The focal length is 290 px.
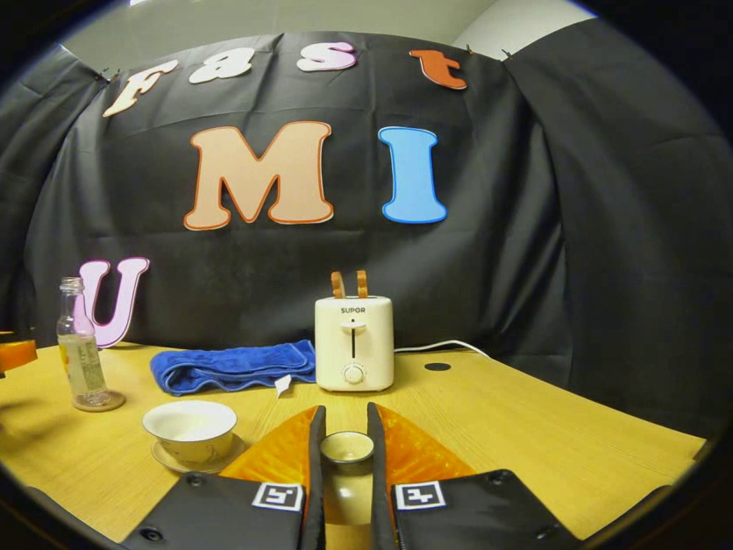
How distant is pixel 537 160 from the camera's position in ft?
2.54

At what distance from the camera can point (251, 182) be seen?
27.44 inches

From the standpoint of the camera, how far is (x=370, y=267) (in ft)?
2.58

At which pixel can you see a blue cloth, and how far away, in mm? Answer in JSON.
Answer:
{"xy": [235, 367], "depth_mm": 509}

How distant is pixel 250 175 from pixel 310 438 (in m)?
0.77

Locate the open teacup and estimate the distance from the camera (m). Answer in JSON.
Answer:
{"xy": [191, 429], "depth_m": 0.211}

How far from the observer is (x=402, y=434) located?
0.358 feet

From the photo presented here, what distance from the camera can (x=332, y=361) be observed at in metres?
0.48

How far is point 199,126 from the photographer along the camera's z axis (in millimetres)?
677

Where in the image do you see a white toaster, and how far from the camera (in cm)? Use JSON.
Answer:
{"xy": [353, 341], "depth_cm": 47.4}

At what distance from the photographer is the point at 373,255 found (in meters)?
0.79

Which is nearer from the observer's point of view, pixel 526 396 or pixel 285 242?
pixel 526 396

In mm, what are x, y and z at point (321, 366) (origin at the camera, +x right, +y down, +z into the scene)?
(-82, 192, 492)

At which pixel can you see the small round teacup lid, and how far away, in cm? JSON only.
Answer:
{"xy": [347, 446], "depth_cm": 10.5}

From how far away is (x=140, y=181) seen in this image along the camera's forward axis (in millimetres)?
670

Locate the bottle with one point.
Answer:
[81,350]

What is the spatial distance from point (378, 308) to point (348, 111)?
708 mm

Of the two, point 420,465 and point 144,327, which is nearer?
point 420,465

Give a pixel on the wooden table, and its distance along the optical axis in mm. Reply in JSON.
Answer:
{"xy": [533, 438], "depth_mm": 250}

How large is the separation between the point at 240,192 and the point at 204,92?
534mm

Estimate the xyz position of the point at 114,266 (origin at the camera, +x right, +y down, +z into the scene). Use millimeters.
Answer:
(-859, -47, 679)

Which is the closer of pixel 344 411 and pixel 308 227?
pixel 344 411

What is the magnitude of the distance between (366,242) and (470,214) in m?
0.33
